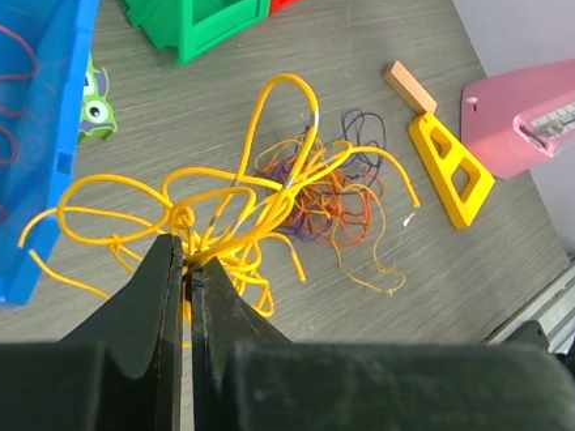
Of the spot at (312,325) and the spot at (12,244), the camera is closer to the spot at (12,244).
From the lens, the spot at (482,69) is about 32.1 inches away.
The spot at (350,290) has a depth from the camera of 21.6 inches.
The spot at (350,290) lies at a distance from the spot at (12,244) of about 12.8 inches.
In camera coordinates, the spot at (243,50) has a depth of 21.1 inches.
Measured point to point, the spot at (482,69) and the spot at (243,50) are 16.5 inches apart.
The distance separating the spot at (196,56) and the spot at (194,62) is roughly 1.4 inches.
